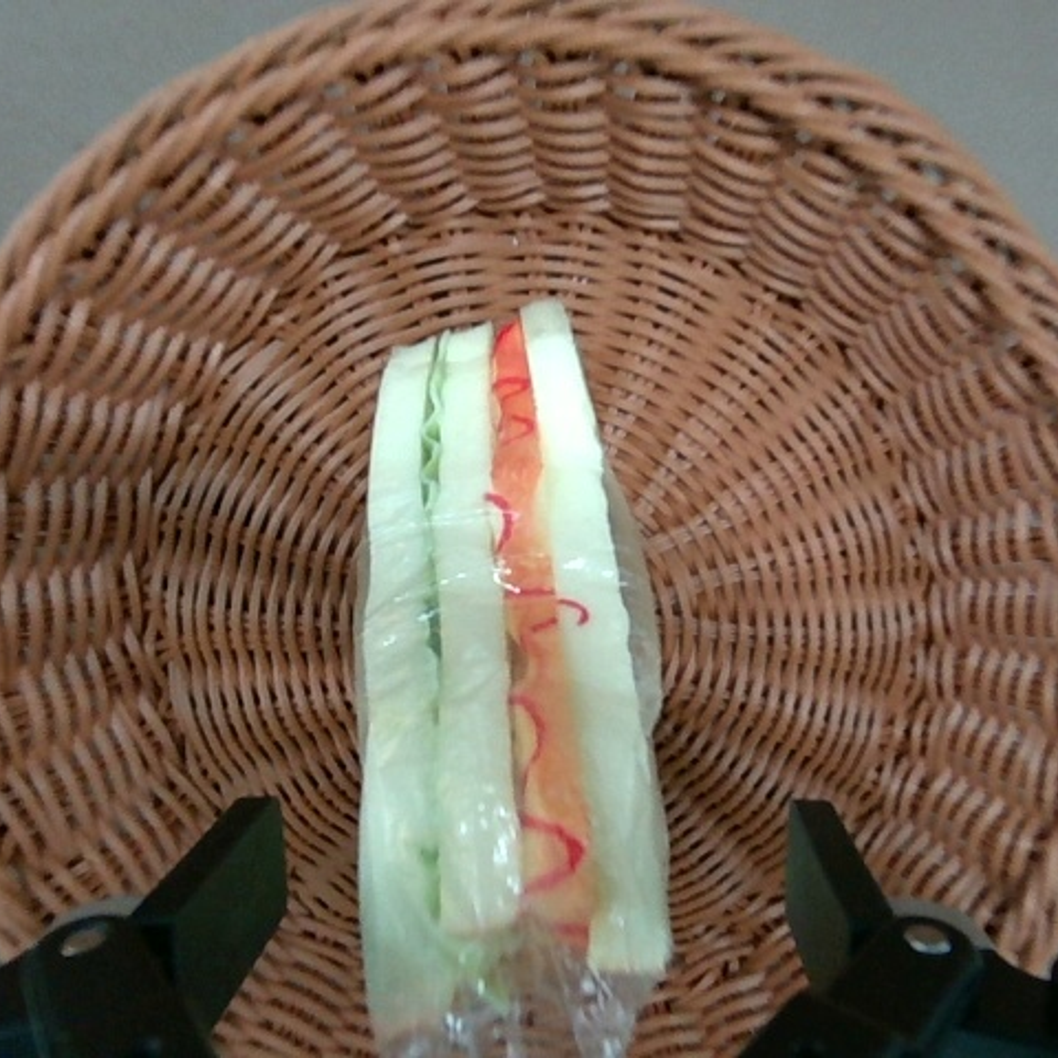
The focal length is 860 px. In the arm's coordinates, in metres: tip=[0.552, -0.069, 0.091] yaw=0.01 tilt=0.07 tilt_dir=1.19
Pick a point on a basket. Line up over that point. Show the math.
Basket: pixel (871, 435)
Going straight down, the gripper lands at: (542, 814)
Gap right in the image: about 0.089 m
Gap up in the image: about 0.073 m
Image right, in the arm's axes = (cos(yaw), sin(yaw)) = (cos(0.01), sin(0.01)) = (1.000, 0.010)
Image up, in the arm's axes = (-sin(yaw), cos(yaw)) = (-0.010, 1.000)
Move = gap right * image right + gap up * image up = 0.089 * (1.000, 0.010) + 0.073 * (-0.010, 1.000) = (0.088, 0.074) m
Goal = tip + move = (0.552, -0.069) + (0.088, 0.074) = (0.640, 0.005) m
Distance to move = sqrt(0.088^2 + 0.074^2) = 0.115 m
Lined up before moving (within 0.02 m)? 0.115 >= 0.02, so no
